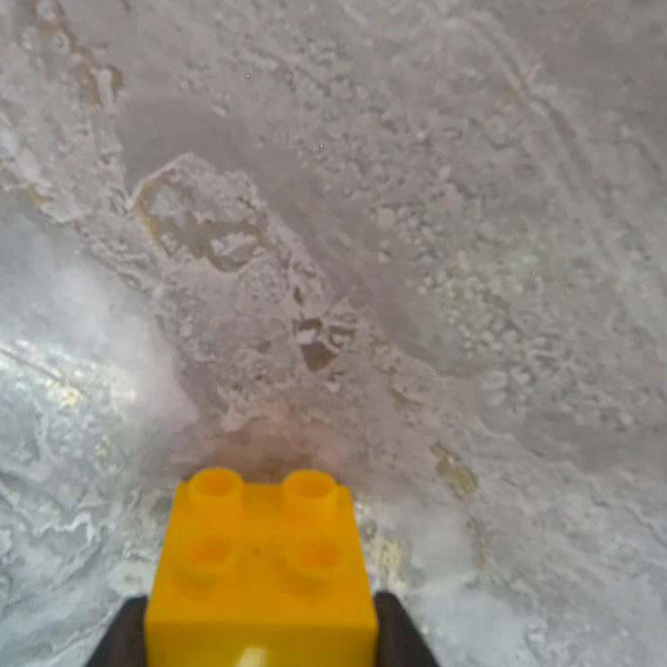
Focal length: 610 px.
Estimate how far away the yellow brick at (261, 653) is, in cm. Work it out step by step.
Physical size: about 3.0 cm
Opposite edges: (148, 653), (373, 653)
Size in the image = 373 - 148 = 225 px
Depth = focal length * physical size / size in the image = 610 * 3.0 / 225 = 8.1 cm
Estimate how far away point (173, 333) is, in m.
0.106
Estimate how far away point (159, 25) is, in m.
0.094
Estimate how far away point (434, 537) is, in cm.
11.5
